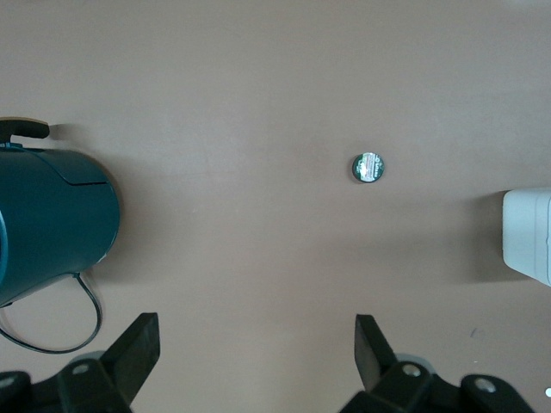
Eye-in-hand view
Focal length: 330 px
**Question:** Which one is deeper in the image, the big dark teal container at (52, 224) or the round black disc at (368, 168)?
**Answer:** the round black disc

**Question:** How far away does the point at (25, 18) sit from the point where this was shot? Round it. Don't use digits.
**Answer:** sixty centimetres

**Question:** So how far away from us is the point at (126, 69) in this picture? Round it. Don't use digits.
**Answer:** sixty centimetres

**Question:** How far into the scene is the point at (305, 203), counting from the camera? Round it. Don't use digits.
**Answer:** sixty-one centimetres

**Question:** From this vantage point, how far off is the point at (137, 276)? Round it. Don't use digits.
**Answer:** sixty-four centimetres

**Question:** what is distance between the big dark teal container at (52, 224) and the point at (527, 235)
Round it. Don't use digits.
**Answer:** seventy centimetres

